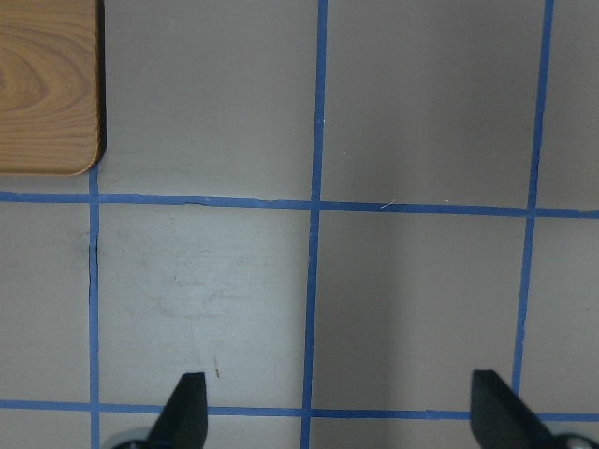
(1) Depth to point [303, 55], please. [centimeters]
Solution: About 46.2 cm.
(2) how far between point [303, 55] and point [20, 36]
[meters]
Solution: About 0.299 m.
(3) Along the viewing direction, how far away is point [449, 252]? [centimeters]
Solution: About 48.3 cm.
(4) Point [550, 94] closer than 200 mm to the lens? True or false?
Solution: False.
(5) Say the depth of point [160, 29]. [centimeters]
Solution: About 45.7 cm.
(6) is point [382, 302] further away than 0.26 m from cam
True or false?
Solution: True.
